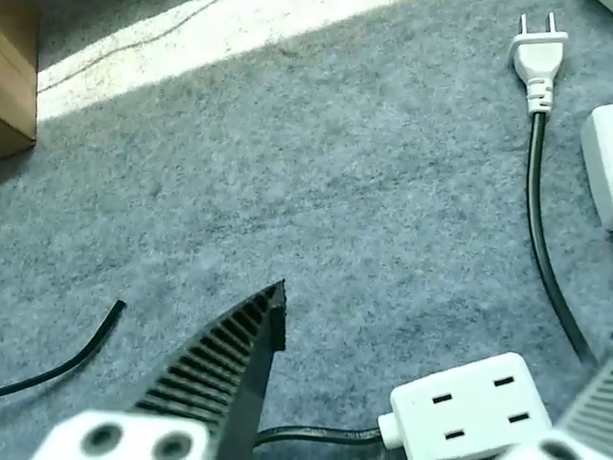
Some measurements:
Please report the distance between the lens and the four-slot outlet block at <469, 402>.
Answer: 155 mm
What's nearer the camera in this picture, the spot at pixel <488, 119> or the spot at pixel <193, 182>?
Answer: the spot at pixel <488, 119>
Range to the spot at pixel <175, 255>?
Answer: 246 mm
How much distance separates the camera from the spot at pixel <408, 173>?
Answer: 217 mm
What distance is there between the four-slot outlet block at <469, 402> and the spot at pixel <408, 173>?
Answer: 109 mm
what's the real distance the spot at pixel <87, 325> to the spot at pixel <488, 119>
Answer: 242 mm
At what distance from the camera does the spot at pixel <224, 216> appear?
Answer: 246 mm
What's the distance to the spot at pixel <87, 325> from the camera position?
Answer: 247 mm
